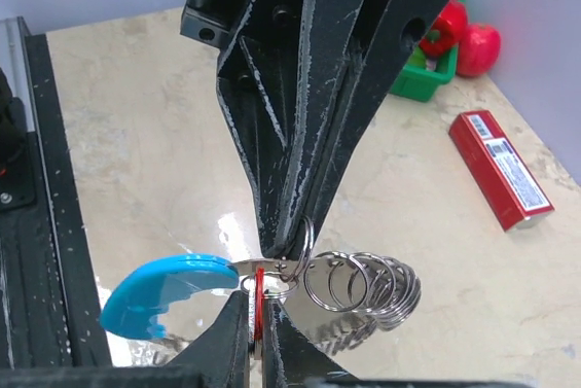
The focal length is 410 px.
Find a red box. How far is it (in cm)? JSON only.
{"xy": [517, 201], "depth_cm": 53.4}
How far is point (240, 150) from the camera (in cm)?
15.5
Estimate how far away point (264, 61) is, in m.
0.145
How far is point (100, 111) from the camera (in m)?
0.622
